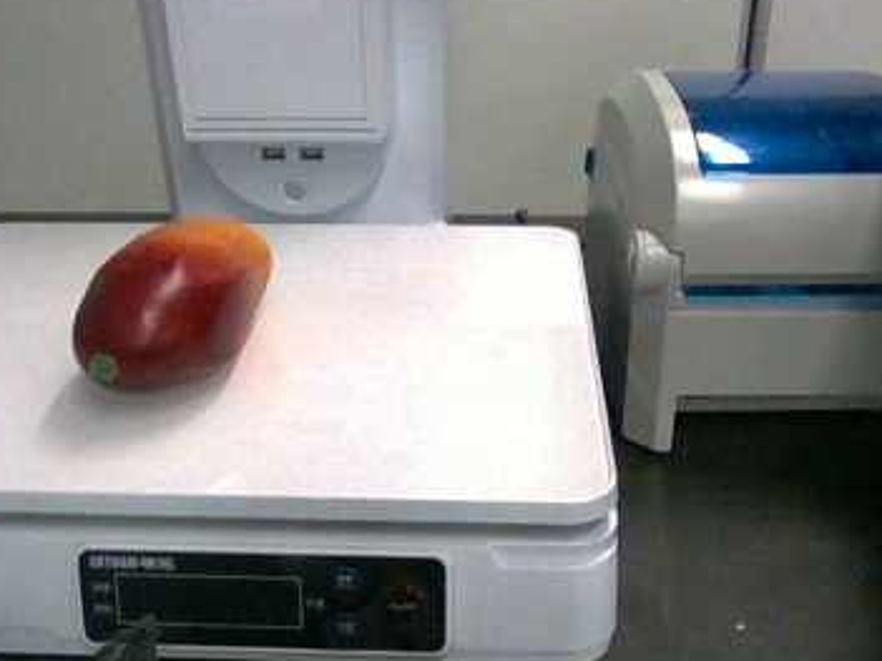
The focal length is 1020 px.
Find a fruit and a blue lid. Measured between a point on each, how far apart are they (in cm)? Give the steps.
Fruit: pixel (164, 315), depth ~ 38.1 cm
Blue lid: pixel (735, 129), depth ~ 48.9 cm
Gap across the image ~ 26.4 cm
Depth gap = 48.9 - 38.1 = 10.8 cm
Total distance = sqrt(gap across the image**2 + depth gap**2) = sqrt(26.4**2 + 10.8**2) = 28.5 cm
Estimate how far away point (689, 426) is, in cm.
56.4
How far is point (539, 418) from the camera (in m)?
0.397
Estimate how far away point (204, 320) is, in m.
0.391
